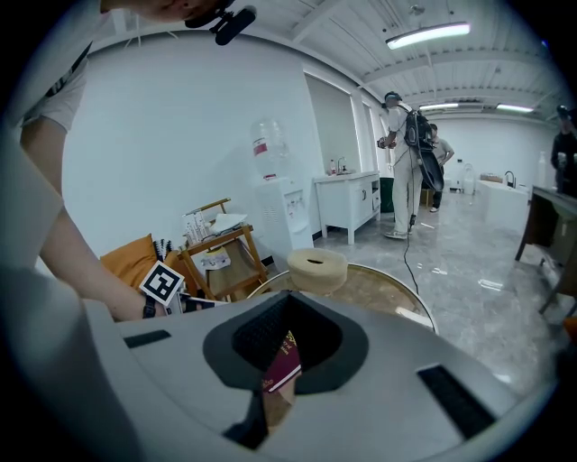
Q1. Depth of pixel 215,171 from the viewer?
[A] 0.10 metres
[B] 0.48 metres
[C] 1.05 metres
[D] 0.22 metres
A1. C

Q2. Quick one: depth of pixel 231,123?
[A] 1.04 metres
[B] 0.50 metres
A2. A

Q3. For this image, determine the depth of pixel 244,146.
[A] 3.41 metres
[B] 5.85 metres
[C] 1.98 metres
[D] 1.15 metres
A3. D

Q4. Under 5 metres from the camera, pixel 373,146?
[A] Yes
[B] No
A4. A

